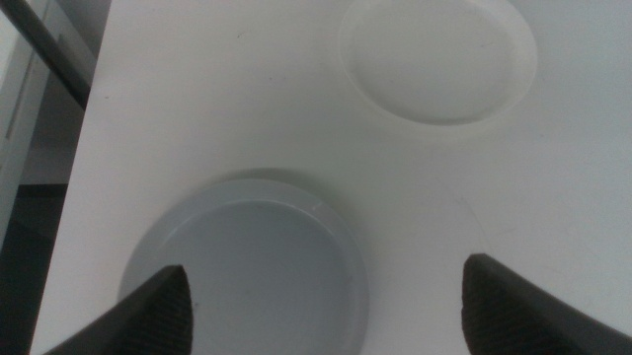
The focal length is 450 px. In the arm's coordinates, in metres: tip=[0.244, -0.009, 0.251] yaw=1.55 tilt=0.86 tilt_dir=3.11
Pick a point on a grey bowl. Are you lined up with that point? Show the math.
Grey bowl: pixel (251, 266)
Where the gripper would land if lowered straight down: below the image
Error right in the image ≈ -0.057 m
Error up in the image ≈ 0.075 m
Image right, in the arm's axes = (cos(yaw), sin(yaw)) = (cos(1.55), sin(1.55)) = (0.021, 1.000)
Image up, in the arm's axes = (-sin(yaw), cos(yaw)) = (-1.000, 0.021)
Move = error right × image right + error up × image up = -0.057 × (0.021, 1.000) + 0.075 × (-1.000, 0.021) = (-0.076, -0.055) m
Target = tip + move = (0.244, -0.009) + (-0.076, -0.055) = (0.168, -0.064) m
Length of the move = √((-0.076)² + (-0.055)²) = 0.094 m
Lined up (within 0.02 m)? 0.094 ≥ 0.02, so no
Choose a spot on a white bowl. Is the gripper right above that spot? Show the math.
White bowl: pixel (440, 59)
Where the gripper would land if lowered straight down: below the image
Error right in the image ≈ 0.125 m
Error up in the image ≈ 0.278 m
Image right, in the arm's axes = (cos(yaw), sin(yaw)) = (cos(1.55), sin(1.55)) = (0.021, 1.000)
Image up, in the arm's axes = (-sin(yaw), cos(yaw)) = (-1.000, 0.021)
Move = error right × image right + error up × image up = 0.125 × (0.021, 1.000) + 0.278 × (-1.000, 0.021) = (-0.275, 0.131) m
Target = tip + move = (0.244, -0.009) + (-0.275, 0.131) = (-0.031, 0.122) m
Length of the move = √((-0.275)² + 0.131²) = 0.305 m
Lined up (within 0.02 m)? 0.305 ≥ 0.02, so no
